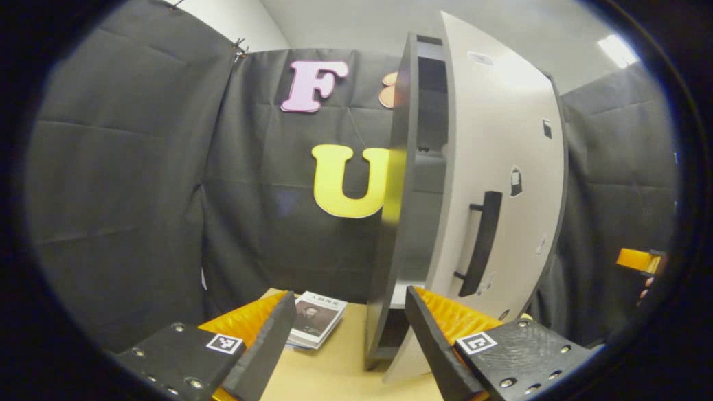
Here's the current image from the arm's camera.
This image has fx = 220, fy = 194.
[request] Between the spot at pixel column 169, row 237 and the spot at pixel column 326, row 28, which is at greater depth?
[reply] spot at pixel column 326, row 28
[request] How far is the spot at pixel column 196, row 261 from the spot at pixel column 169, row 237? I need it in cm. No need to be exact. Leave out the unit.
[reply] 21
[request] How far away from the viewer does the spot at pixel column 389, row 133 sit? I need it in cm. No need to be exact. Leave out the unit.
[reply] 91
[request] Estimate how far from the lens the spot at pixel column 356, row 285 is. I need it in cm. No need to be exact. Leave out the unit.
[reply] 93
